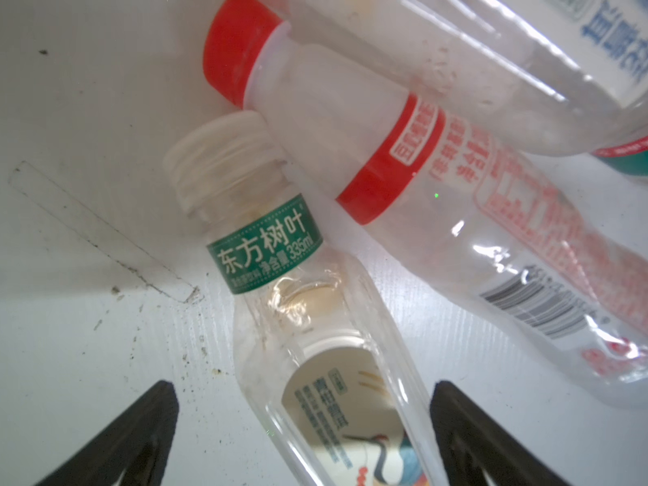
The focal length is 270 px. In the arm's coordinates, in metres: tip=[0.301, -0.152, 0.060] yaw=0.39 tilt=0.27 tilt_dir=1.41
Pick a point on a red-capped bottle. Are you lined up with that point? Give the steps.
Red-capped bottle: at (442, 201)
Spot straight below the gripper: (287, 323)
Offset right in the picture ≈ 0.045 m
Offset up in the picture ≈ 0.064 m
Picture right, in the arm's axes = (cos(yaw), sin(yaw)) = (cos(0.39), sin(0.39)) = (0.925, 0.380)
Picture up, in the arm's axes = (-sin(yaw), cos(yaw)) = (-0.380, 0.925)
Move = offset right · picture right + offset up · picture up = 0.045 · (0.925, 0.380) + 0.064 · (-0.380, 0.925) = (0.017, 0.076) m
Target = tip + move = (0.301, -0.152) + (0.017, 0.076) = (0.318, -0.076) m
Length of the move = √(0.017² + 0.076²) = 0.078 m
Lined up (within 0.02 m)? 0.078 ≥ 0.02, so no
